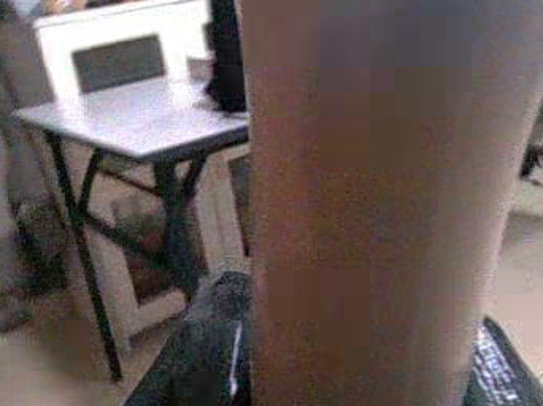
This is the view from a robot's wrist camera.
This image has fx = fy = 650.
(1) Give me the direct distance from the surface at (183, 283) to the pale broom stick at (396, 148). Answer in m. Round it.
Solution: It's about 0.87 m.
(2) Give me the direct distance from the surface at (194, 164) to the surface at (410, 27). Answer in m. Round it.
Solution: It's about 0.89 m.
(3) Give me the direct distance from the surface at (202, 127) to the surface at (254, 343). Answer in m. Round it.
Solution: It's about 0.85 m.
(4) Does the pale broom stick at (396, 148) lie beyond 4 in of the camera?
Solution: nope
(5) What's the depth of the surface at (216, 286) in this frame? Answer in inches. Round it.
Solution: It's 3 in away.
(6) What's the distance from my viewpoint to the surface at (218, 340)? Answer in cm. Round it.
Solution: 7 cm, roughly.
